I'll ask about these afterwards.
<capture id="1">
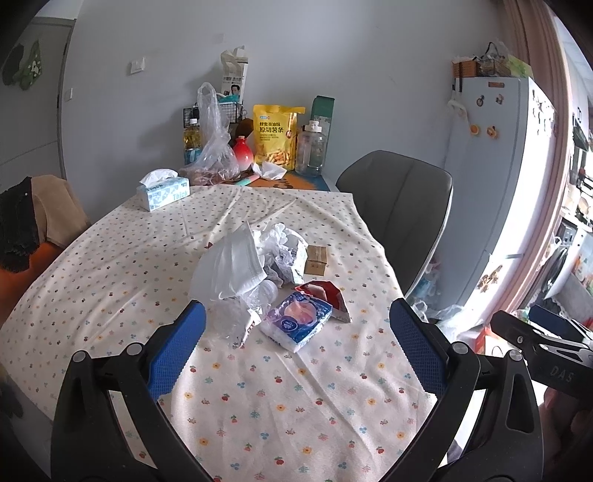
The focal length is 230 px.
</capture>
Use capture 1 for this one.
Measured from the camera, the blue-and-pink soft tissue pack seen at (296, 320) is 0.245 m away.
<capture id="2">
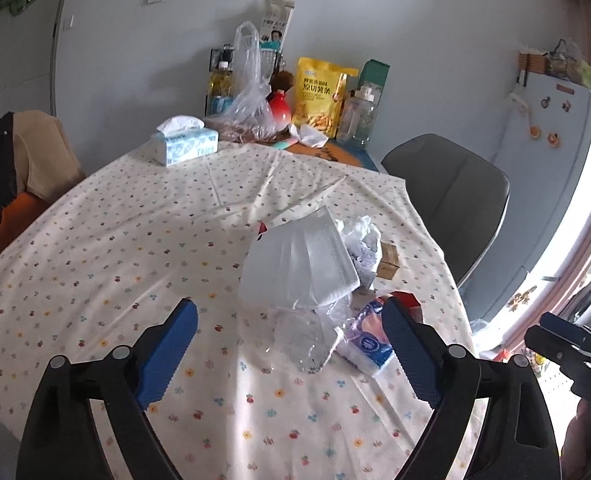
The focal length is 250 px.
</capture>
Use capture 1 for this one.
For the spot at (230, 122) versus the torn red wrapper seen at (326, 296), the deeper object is the spot at (230, 122).
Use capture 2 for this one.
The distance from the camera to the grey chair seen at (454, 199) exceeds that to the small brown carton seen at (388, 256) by 0.380 m.
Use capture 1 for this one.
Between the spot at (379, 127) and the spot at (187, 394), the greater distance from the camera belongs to the spot at (379, 127).
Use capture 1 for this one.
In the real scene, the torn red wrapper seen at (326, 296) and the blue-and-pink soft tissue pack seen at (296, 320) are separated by 0.053 m, point to point.
